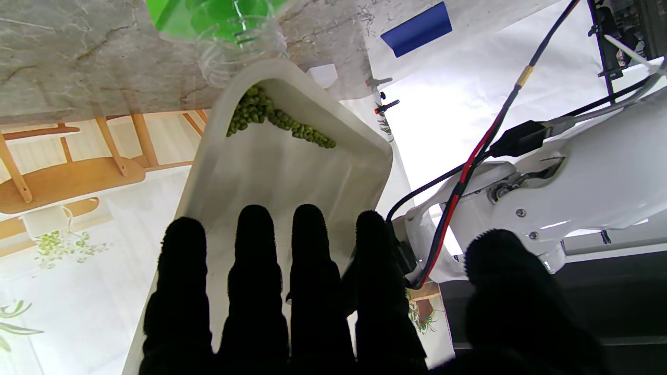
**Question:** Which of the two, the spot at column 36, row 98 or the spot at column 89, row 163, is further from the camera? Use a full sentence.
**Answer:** Of the two, the spot at column 36, row 98 and the spot at column 89, row 163, the farther is the spot at column 89, row 163.

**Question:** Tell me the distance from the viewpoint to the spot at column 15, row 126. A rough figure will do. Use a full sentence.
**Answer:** The depth of the spot at column 15, row 126 is 394 mm.

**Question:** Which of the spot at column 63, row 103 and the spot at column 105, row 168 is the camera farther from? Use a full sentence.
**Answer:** Of the spot at column 63, row 103 and the spot at column 105, row 168, the one with the larger depth is the spot at column 105, row 168.

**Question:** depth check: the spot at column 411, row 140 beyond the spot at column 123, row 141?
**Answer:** yep

